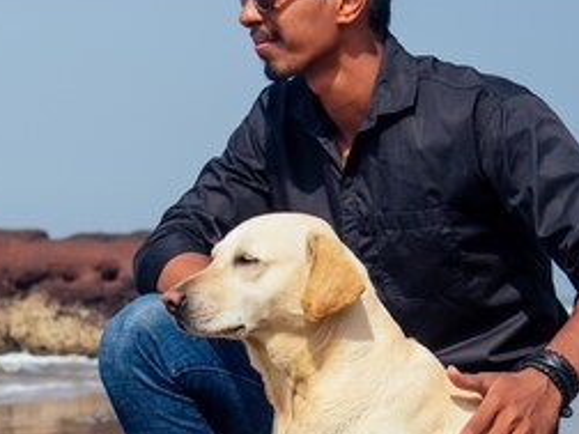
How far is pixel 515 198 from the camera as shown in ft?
13.3

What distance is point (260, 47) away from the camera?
4321 millimetres

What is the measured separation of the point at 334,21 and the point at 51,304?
28181mm

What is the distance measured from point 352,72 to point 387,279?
0.54 meters

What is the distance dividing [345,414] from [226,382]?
0.94 m

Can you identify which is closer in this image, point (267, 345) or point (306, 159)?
point (267, 345)

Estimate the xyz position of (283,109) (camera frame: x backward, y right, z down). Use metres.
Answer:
(-4.51, -0.02, -0.29)

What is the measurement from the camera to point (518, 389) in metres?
3.59

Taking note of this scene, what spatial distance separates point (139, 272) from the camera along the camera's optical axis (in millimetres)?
4577

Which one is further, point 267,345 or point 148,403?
point 148,403

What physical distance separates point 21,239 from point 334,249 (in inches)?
1224

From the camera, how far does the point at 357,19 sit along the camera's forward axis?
169 inches

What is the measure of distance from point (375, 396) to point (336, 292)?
0.80 ft

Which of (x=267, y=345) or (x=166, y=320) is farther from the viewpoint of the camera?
(x=166, y=320)

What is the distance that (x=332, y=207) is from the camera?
438cm

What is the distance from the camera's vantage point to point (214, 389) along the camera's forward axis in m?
4.49

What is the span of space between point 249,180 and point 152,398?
670 millimetres

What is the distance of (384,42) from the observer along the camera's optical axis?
435 centimetres

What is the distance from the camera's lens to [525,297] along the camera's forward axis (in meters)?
4.24

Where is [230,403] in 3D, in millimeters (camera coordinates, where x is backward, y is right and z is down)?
(-4516, -161, 512)

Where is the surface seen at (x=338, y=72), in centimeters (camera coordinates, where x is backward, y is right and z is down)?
(-429, 13, -37)
